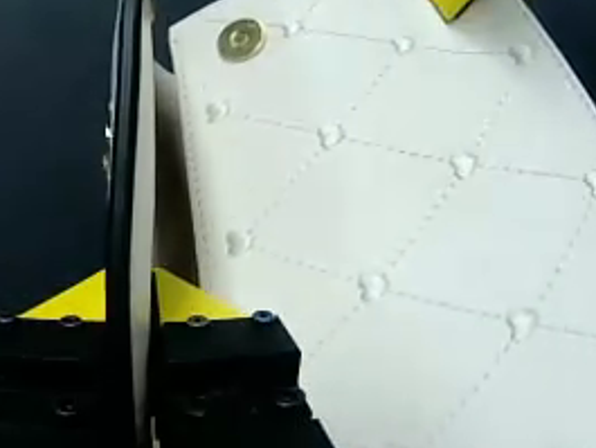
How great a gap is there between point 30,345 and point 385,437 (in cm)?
8.1

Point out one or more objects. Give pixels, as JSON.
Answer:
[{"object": "brass snap", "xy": [244, 41]}]

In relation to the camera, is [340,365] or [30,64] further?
[30,64]

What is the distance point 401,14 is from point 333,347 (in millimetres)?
111

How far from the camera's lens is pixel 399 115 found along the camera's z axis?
146 mm

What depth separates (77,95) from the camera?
0.227 meters

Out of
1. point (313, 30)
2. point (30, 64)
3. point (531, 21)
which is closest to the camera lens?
point (531, 21)

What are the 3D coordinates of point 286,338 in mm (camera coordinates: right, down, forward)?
(-1, 22, 90)

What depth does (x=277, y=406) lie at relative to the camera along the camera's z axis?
0.081 metres

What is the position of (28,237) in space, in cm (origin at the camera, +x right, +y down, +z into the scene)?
(-12.2, 1.0, 19.5)

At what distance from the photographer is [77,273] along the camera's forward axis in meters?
0.187

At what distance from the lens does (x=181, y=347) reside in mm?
85

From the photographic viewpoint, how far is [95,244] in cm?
19.2

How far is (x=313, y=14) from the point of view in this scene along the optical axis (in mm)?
166

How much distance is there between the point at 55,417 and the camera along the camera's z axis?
0.229 feet

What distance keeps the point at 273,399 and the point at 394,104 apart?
0.100 meters

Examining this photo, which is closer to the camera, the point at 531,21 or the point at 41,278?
the point at 531,21

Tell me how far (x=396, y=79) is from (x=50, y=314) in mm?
122
